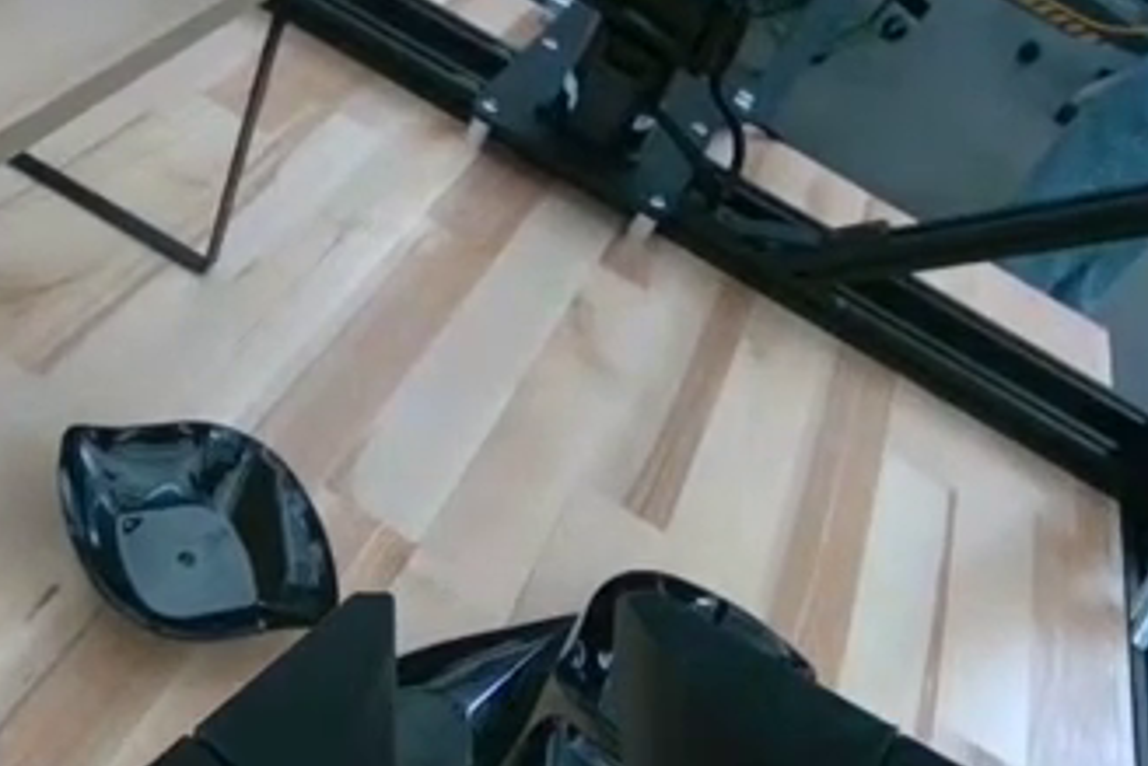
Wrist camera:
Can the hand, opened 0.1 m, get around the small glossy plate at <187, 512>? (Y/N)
Y
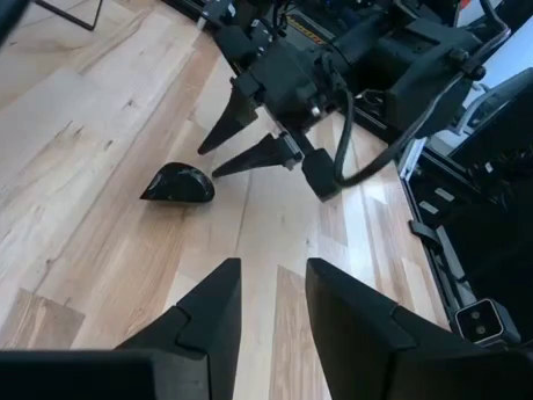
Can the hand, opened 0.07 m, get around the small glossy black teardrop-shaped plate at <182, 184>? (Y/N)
Y
